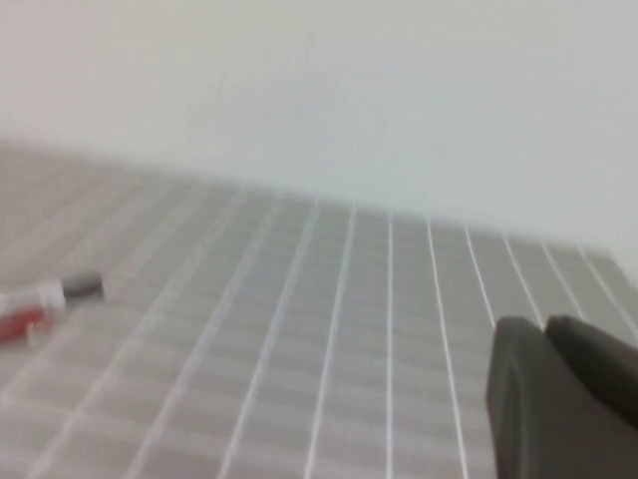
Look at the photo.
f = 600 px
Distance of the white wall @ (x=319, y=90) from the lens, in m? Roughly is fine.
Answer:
0.63 metres
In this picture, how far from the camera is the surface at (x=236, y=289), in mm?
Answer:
505 millimetres
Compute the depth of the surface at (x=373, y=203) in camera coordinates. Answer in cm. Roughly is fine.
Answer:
68 centimetres
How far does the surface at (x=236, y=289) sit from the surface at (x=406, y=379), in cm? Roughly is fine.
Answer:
16 centimetres
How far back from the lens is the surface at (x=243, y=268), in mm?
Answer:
538 millimetres
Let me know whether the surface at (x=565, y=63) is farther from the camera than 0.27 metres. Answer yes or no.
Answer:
yes
